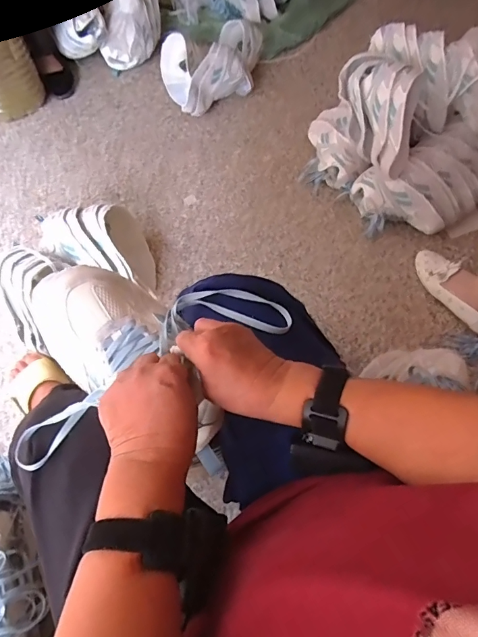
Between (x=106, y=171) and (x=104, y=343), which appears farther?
(x=106, y=171)

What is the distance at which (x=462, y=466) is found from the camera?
294 millimetres

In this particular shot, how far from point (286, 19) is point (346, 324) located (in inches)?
43.68

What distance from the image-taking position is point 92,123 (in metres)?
1.19

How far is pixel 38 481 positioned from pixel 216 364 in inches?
8.38

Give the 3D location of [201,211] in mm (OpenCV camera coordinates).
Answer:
(-97, -276, 1076)

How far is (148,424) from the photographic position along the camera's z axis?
33.4 centimetres

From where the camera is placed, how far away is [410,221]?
1004 millimetres

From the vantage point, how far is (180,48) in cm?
122.0

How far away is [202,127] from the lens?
3.925 feet

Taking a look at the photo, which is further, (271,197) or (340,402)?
(271,197)

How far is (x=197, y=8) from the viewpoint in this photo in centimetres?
136.1

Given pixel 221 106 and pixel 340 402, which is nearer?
pixel 340 402

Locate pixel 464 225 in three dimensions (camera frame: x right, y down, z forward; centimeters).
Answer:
(57.7, -23.8, 106.8)

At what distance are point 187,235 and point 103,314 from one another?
2.123 feet

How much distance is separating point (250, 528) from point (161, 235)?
81.7 cm

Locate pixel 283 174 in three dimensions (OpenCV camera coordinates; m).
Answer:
(0.122, -0.393, 1.136)

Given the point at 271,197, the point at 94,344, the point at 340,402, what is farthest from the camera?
the point at 271,197

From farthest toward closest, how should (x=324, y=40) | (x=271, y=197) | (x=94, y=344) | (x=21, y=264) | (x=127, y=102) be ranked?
(x=324, y=40) > (x=127, y=102) > (x=271, y=197) > (x=21, y=264) > (x=94, y=344)

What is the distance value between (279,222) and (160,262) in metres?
0.32

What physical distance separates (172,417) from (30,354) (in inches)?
25.11

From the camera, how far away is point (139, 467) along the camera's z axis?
314mm

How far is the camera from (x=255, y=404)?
1.175 ft
